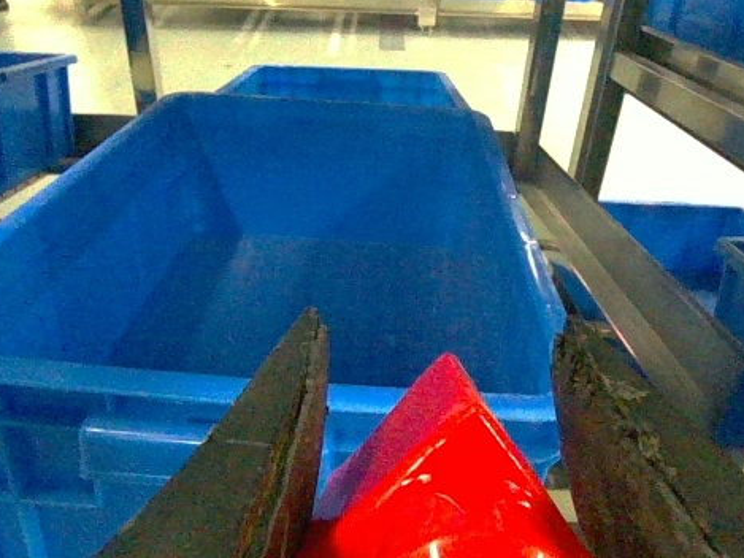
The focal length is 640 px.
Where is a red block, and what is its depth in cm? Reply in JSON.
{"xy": [438, 485], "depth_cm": 7.3}
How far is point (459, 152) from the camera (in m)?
0.66
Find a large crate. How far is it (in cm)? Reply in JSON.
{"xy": [314, 83], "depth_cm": 107.4}
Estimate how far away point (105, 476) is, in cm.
27.7
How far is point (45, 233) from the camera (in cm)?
40.7
